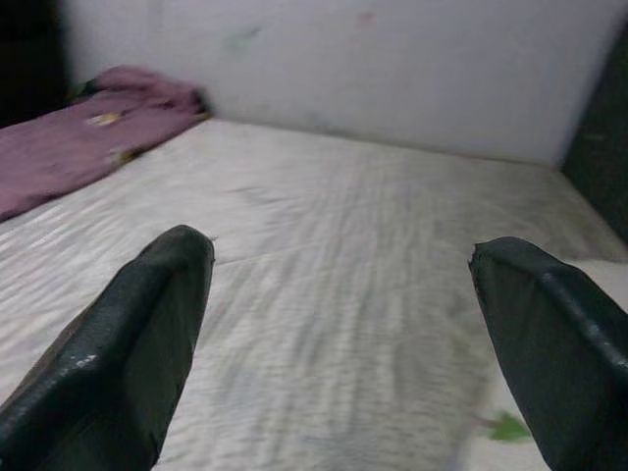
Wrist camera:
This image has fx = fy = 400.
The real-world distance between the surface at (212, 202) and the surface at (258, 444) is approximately 595 millimetres.
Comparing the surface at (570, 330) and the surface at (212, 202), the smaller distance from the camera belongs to the surface at (570, 330).
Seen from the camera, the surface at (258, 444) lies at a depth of 462 millimetres.
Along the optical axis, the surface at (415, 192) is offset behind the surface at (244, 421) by 573 millimetres.
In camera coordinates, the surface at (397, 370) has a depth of 567 millimetres.
